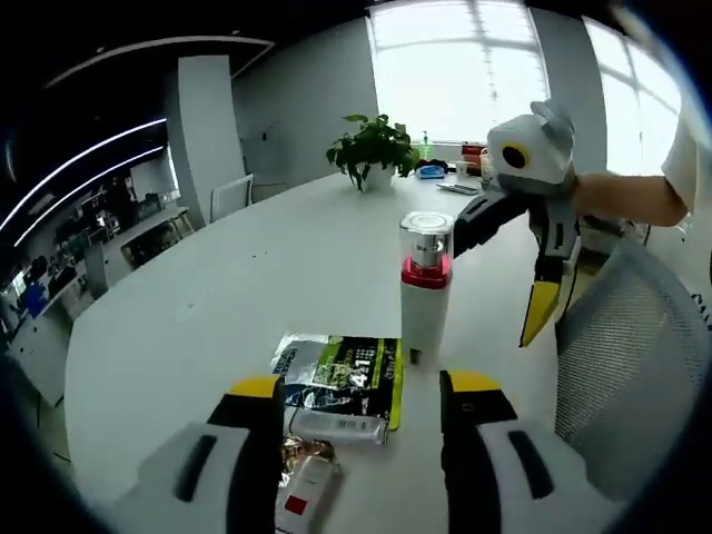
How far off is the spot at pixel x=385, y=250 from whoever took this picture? Approx. 0.478 m
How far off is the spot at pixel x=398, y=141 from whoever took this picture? Approx. 0.811 m
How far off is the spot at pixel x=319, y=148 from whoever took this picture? Approx. 2.595 m
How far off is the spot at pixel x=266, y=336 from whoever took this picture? Approx. 0.302 m
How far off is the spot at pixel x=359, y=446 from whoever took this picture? Approx. 0.147 m
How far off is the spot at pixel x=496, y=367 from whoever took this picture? Approx. 0.217 m
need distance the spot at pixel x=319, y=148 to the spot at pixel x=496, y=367 Approx. 2.919 m
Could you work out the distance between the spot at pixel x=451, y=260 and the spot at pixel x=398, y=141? Approx. 0.799 m
